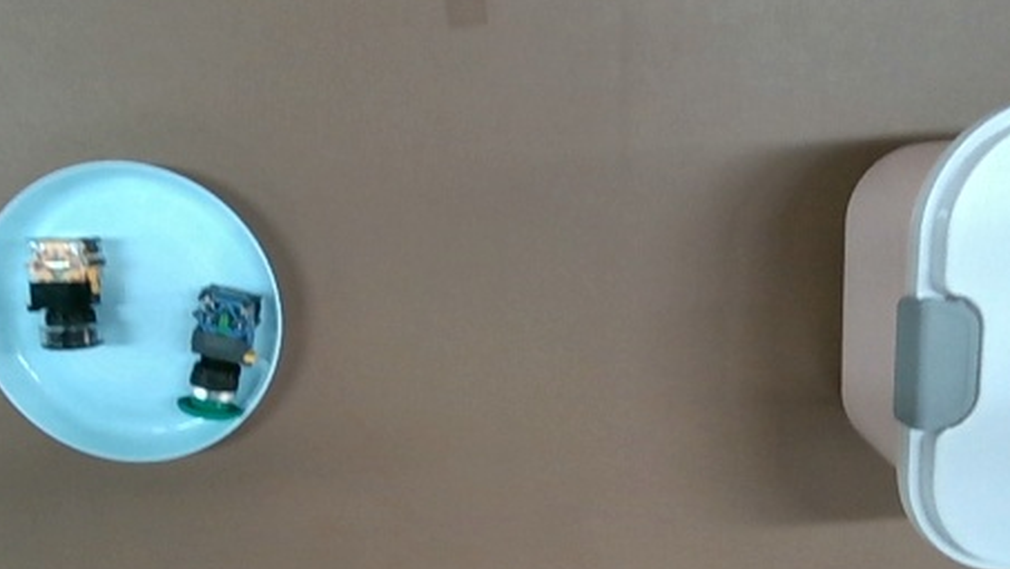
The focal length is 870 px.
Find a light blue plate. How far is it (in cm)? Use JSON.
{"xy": [172, 239], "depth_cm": 53.1}
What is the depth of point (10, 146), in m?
0.514
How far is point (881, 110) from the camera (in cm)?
53.1
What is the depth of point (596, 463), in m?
0.579
